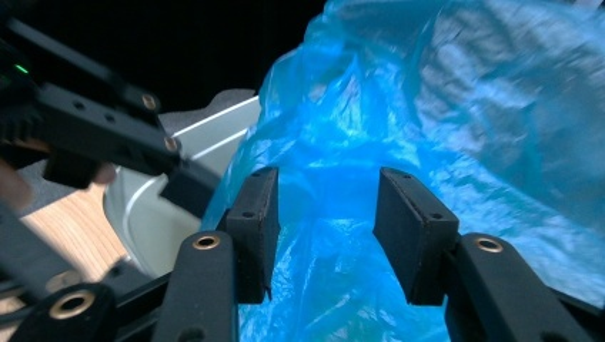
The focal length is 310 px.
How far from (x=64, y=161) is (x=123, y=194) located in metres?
0.054

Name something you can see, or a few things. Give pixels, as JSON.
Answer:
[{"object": "bag", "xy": [428, 107]}]

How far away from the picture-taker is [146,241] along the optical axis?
0.185 m

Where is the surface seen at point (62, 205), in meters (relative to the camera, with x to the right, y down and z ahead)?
(-0.391, 0.058, 0.500)

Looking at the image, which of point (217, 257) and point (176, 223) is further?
point (176, 223)

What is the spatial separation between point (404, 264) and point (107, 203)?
0.473ft

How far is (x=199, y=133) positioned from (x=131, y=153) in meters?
0.077

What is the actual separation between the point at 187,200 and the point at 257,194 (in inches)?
2.65

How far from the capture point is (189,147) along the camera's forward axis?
199 millimetres

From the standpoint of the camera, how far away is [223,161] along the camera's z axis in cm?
22.2

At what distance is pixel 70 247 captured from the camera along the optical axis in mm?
450

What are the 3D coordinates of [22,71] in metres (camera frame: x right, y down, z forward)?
(-0.094, -0.033, 0.104)

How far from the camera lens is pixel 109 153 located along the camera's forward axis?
0.122 metres

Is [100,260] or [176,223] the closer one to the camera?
[176,223]

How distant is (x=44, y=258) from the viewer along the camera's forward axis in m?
0.080

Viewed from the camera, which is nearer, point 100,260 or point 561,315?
point 561,315

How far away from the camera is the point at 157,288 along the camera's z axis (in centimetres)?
6.6

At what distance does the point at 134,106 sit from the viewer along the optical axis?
13.2 centimetres
